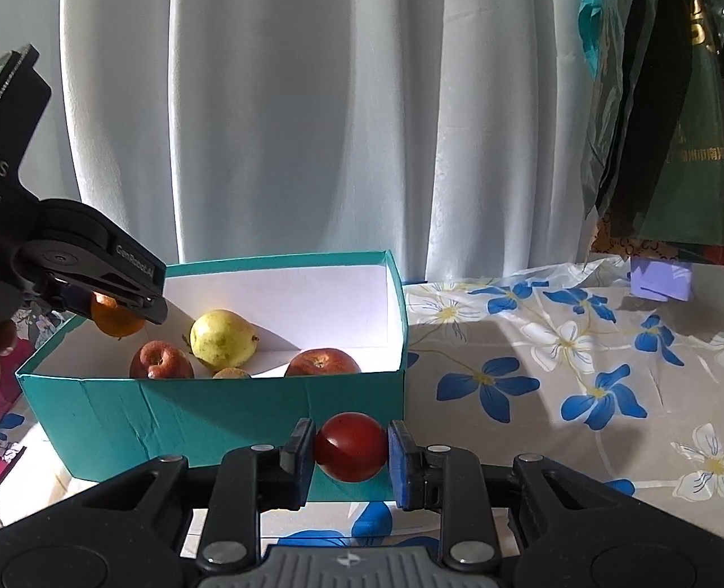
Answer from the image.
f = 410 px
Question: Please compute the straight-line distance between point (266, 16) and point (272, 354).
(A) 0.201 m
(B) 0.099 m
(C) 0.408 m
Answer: C

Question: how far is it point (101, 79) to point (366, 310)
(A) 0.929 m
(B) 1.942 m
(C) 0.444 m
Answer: C

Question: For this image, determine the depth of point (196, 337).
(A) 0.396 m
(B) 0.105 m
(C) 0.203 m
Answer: A

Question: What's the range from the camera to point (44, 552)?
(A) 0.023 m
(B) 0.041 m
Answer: B

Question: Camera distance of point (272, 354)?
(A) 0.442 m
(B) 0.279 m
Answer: A

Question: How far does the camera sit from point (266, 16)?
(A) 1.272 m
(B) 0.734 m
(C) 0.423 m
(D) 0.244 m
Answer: C

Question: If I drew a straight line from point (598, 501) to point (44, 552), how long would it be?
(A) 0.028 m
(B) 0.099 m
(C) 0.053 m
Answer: B

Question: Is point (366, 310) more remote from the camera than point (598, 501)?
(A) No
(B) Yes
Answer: B

